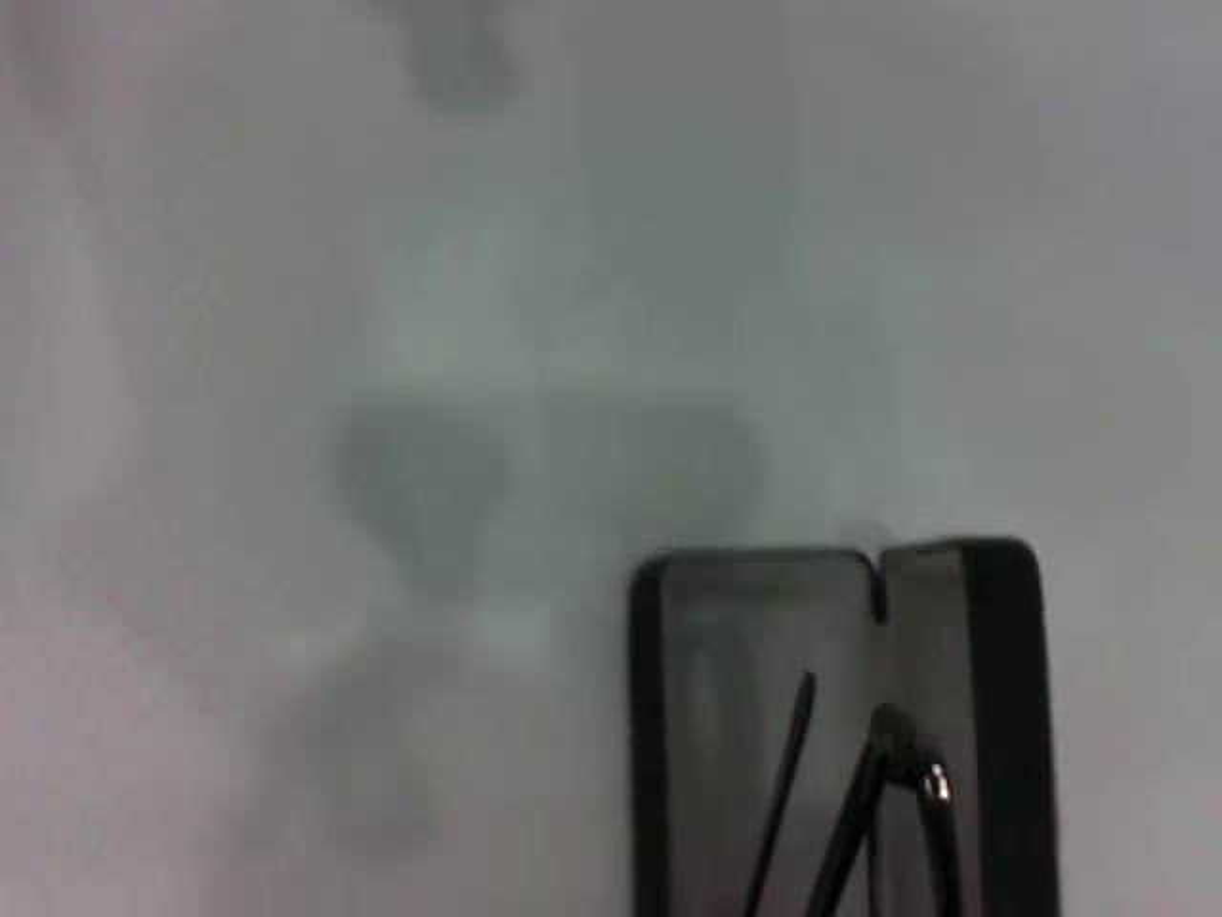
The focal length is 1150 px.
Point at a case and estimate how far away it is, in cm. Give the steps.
Pixel: (669, 746)
Opposite edges: (630, 737), (1048, 726)
Size in the image = √((1048 − 630)² + (737 − 726)²) = 418 px
Physical size ≈ 9.2 cm
Depth = focal length × physical size ÷ size in the image = 1150 × 9.2 ÷ 418 = 25.3 cm
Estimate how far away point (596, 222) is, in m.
0.281
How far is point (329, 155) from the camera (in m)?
0.252
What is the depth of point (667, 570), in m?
0.277
